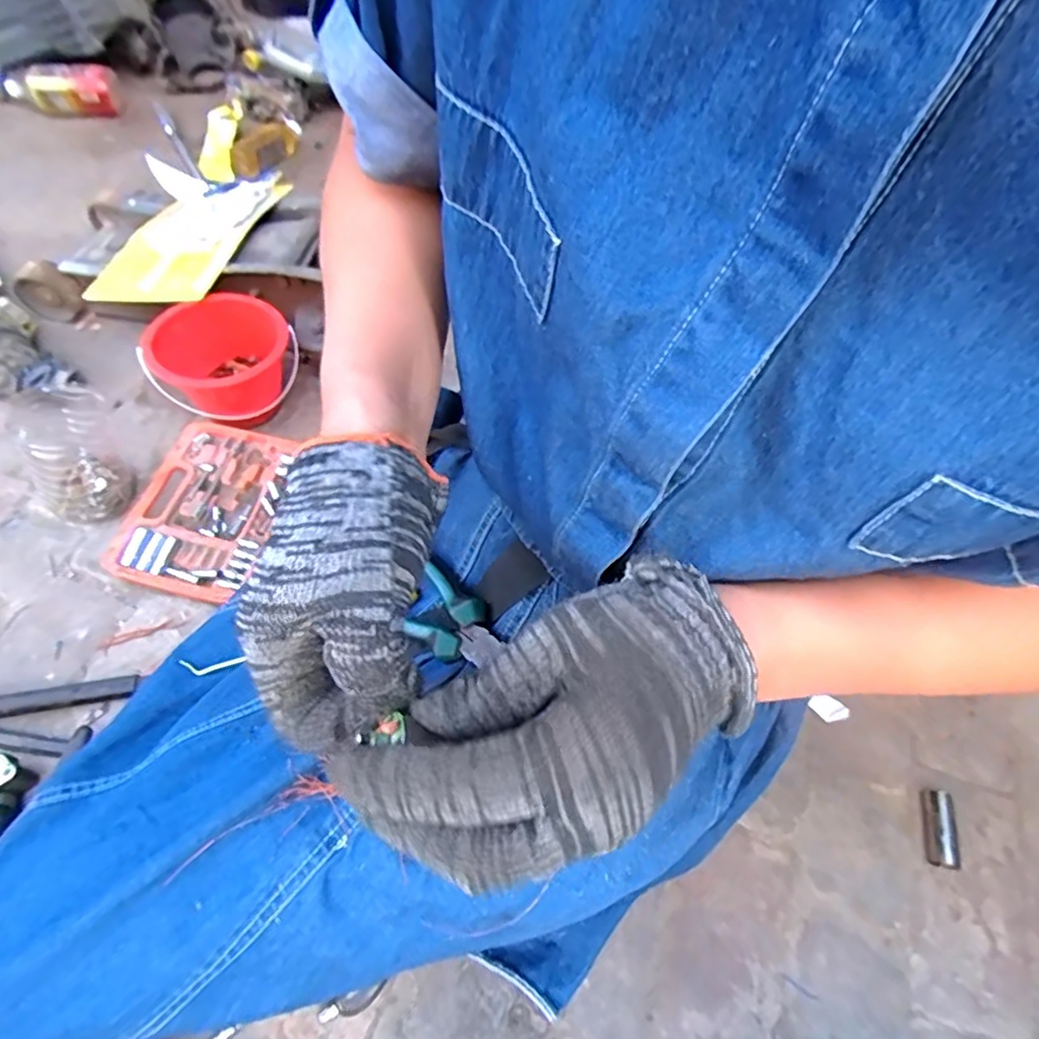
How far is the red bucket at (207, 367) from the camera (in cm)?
86.4
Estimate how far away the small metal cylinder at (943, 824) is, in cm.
65.8
